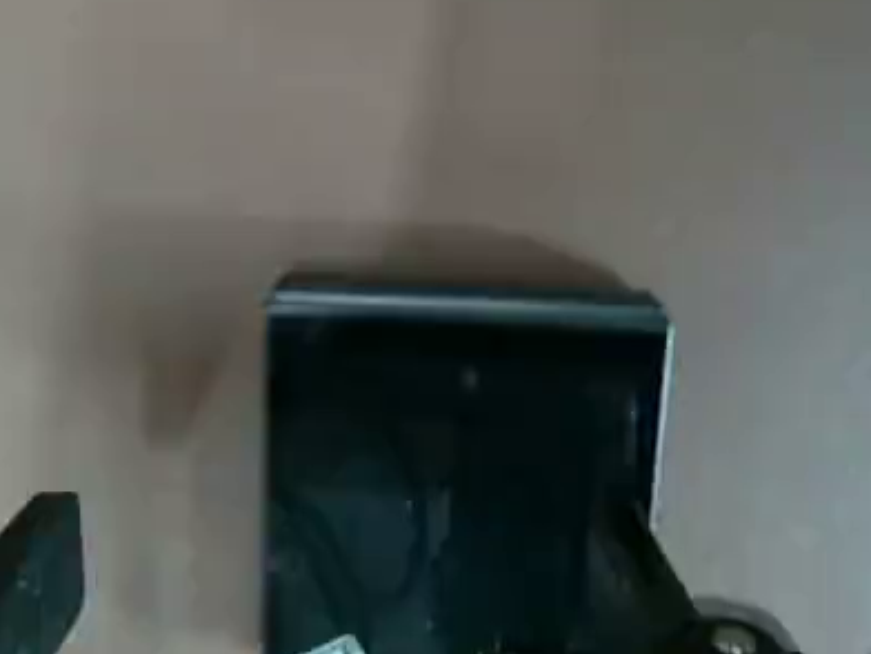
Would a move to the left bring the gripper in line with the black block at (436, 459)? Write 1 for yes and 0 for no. 0
